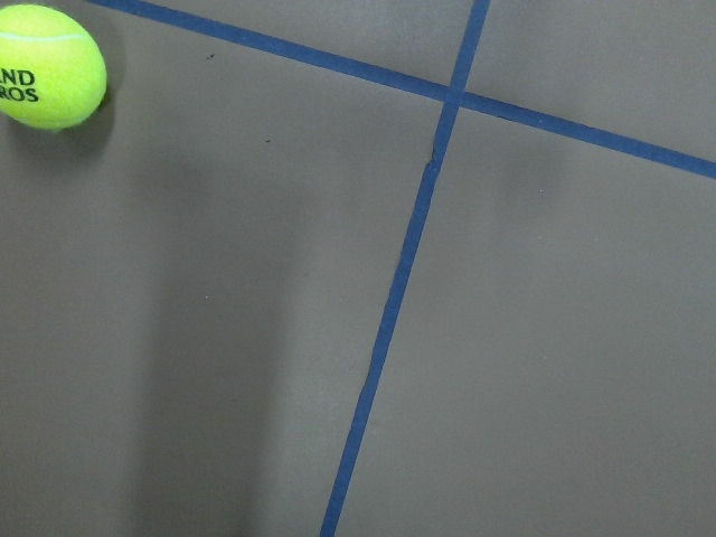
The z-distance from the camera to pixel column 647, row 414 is 35.4 centimetres.
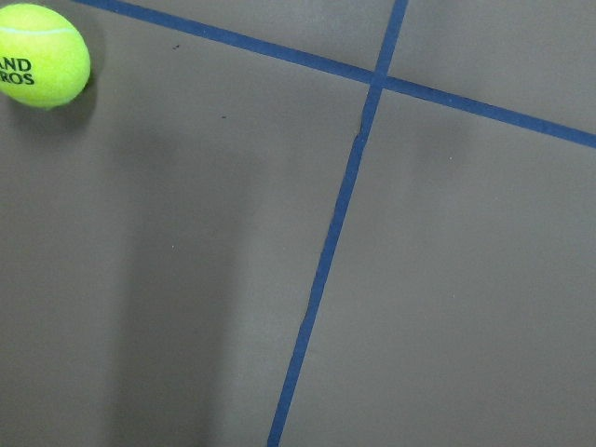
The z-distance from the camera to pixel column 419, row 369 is 35.8 centimetres.
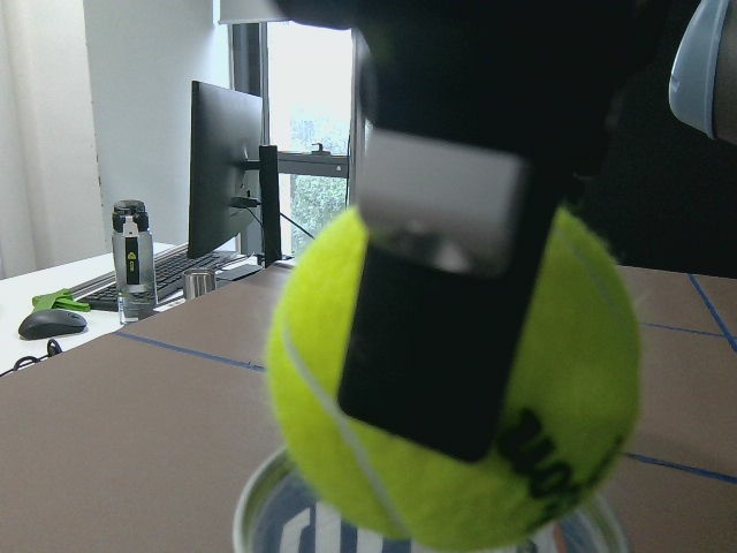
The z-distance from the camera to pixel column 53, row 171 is 225.9 centimetres.
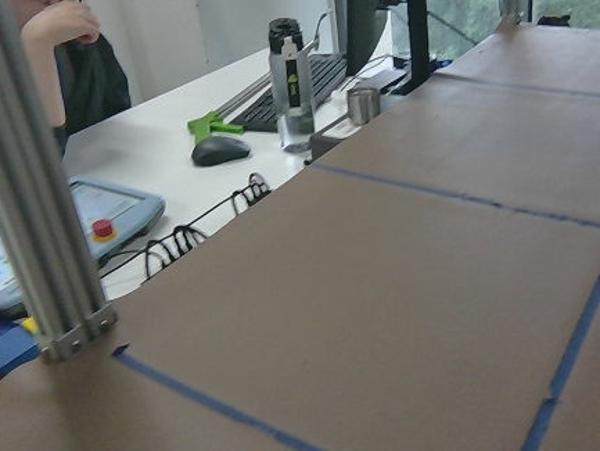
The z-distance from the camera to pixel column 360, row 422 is 45.2 centimetres.
